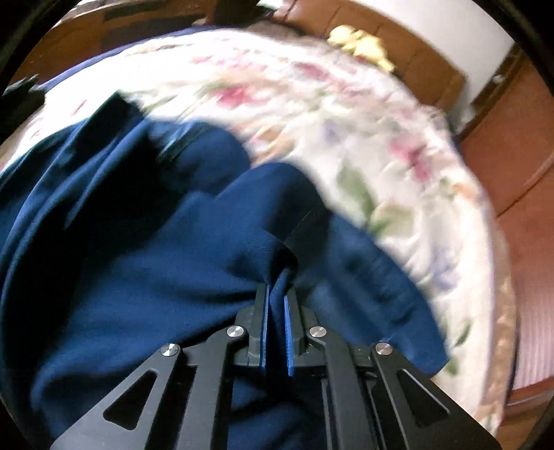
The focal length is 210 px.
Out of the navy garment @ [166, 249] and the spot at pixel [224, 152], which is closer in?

The navy garment @ [166, 249].

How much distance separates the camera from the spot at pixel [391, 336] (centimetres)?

15.1 cm.

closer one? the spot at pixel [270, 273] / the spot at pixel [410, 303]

The spot at pixel [270, 273].

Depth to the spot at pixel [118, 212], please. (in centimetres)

15.2 cm.

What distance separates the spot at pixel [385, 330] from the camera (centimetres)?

15.4 cm.

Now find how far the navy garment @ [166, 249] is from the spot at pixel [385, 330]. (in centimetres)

18.2 cm.

